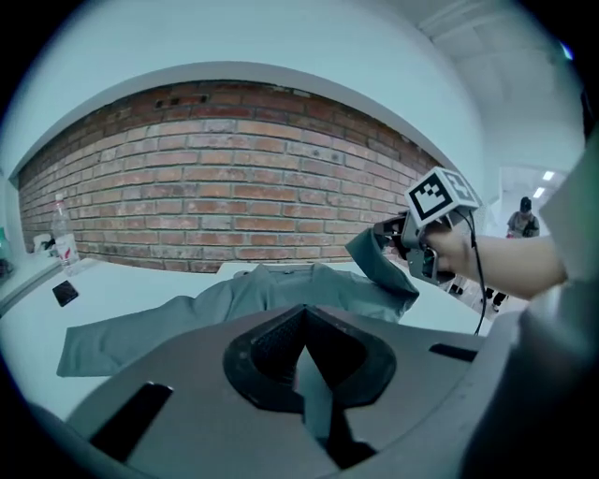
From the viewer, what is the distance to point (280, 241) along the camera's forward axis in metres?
0.560

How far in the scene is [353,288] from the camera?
37.1 cm

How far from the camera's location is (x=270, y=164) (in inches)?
18.47

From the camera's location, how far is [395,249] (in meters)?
0.263

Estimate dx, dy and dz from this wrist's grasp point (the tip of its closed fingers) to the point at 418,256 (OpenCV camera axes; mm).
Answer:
(181, -23, 80)

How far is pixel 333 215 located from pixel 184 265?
25.79 inches

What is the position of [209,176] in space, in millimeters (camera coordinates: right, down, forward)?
(-325, -215, 418)

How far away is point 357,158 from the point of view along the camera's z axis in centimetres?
55.4

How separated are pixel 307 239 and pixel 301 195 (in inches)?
7.20

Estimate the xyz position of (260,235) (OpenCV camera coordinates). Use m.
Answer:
(-0.160, -0.010, 0.529)

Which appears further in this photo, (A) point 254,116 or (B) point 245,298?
(A) point 254,116

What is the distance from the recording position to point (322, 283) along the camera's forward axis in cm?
40.2

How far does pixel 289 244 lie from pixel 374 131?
673 millimetres

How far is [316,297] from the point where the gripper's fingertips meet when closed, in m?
0.243

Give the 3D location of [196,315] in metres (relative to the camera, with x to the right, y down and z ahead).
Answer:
(-0.226, 0.166, 0.236)

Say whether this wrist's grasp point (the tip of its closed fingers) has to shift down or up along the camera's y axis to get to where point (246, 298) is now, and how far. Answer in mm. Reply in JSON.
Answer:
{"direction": "down", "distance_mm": 91}

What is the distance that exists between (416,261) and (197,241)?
647 mm

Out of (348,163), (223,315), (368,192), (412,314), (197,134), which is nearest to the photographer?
(223,315)

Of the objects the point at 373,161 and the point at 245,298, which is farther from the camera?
the point at 373,161

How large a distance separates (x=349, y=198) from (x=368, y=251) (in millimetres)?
367

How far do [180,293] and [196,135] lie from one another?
0.520 meters

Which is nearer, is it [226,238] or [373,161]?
[226,238]

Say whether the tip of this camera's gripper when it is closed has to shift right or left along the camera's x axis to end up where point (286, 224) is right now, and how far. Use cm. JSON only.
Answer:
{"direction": "left", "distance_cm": 6.9}

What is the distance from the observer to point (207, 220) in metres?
0.456

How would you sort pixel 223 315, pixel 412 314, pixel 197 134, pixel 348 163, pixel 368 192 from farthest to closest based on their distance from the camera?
pixel 368 192
pixel 348 163
pixel 197 134
pixel 412 314
pixel 223 315

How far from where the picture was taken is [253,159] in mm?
447

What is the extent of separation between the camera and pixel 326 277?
43.0cm
